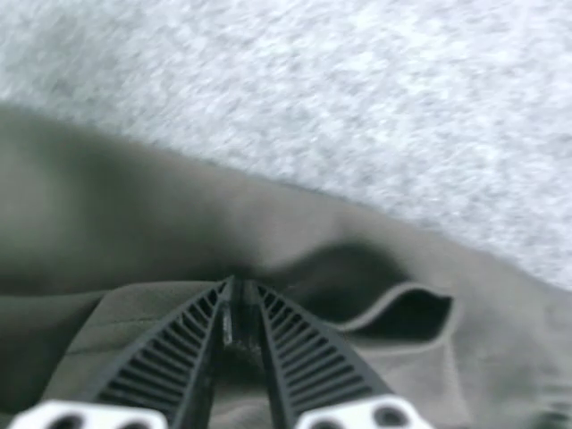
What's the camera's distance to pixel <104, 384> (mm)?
About 80 mm.
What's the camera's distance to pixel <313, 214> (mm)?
About 131 mm.
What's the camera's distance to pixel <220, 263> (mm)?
About 131 mm.
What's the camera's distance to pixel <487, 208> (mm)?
About 141 mm.
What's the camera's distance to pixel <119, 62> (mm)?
About 156 mm.
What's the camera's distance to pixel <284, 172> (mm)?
About 146 mm.
